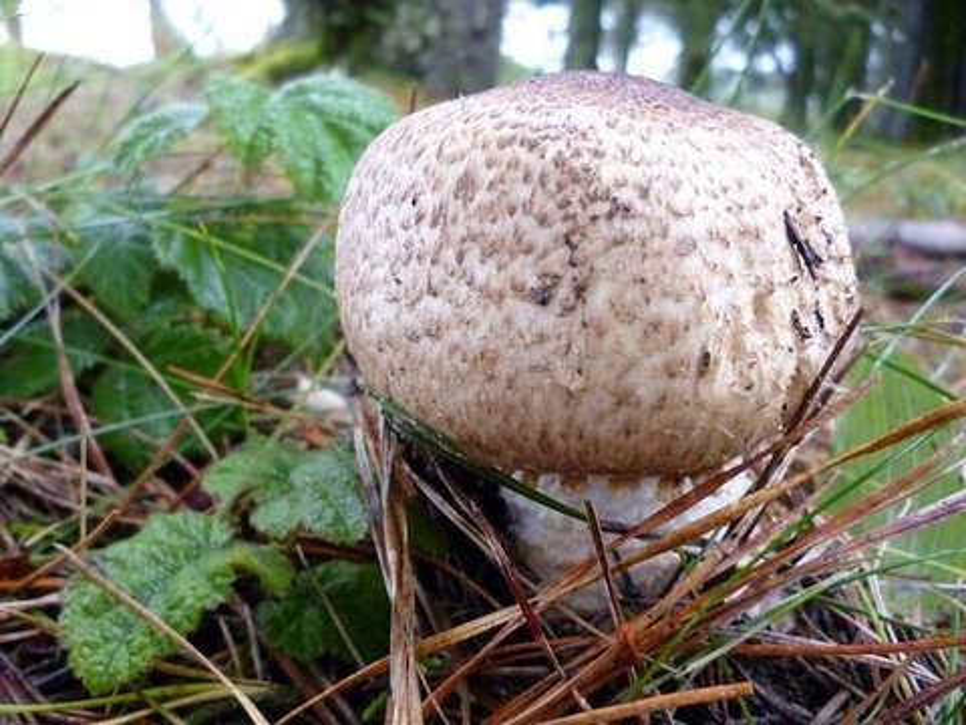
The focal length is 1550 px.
Edge to edge, the agaricus augustus mushroom near column 594, row 291 spans 8.5 centimeters.
The 3D distance between the mushroom base near column 610, row 504 and the agaricus augustus mushroom near column 594, row 291 comes to 5.2 centimeters.
The depth of the agaricus augustus mushroom near column 594, row 291 is 25.2 centimeters.
